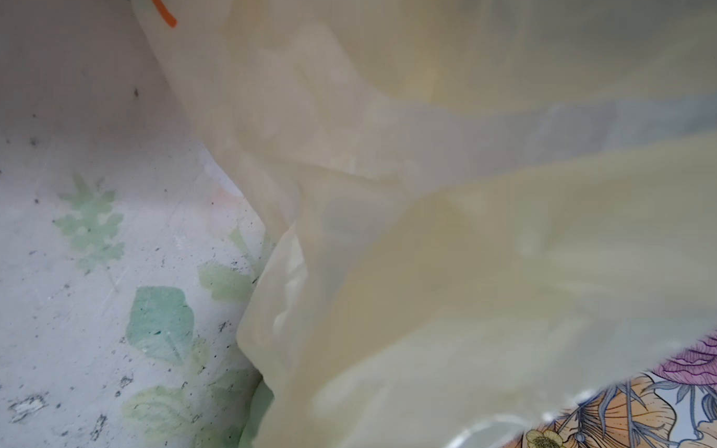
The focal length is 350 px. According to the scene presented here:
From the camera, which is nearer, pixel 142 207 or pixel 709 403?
pixel 142 207

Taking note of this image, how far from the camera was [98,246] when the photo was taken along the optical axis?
0.119 m

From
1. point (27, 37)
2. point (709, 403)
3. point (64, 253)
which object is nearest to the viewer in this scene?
point (27, 37)

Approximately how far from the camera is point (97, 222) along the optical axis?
11.6 centimetres

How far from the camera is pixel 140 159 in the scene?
12.3cm

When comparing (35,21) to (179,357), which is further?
(179,357)

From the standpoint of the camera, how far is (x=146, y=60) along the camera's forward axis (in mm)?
115

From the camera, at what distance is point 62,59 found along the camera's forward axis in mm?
94

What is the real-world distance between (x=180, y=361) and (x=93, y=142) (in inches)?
4.52

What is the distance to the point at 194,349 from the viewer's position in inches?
7.01

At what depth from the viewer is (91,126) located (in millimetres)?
106

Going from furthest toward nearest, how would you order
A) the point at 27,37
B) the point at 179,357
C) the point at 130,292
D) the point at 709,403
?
the point at 709,403 → the point at 179,357 → the point at 130,292 → the point at 27,37

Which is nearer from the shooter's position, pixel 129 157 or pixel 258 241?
pixel 129 157

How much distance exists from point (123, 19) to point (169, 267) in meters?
0.093

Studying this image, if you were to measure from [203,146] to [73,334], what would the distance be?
0.289ft

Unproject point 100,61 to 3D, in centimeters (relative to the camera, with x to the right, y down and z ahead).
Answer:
(-8.4, -4.9, 10.3)

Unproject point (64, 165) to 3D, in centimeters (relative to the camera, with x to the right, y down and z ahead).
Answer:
(-9.7, -1.8, 10.2)

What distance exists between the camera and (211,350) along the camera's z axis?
189mm

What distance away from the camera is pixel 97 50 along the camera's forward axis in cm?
10.2

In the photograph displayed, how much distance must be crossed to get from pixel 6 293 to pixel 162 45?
95 mm

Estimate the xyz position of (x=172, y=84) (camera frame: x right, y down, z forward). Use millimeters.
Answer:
(-71, -50, 125)

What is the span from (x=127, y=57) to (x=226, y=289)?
0.377 ft

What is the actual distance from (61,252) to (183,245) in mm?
50
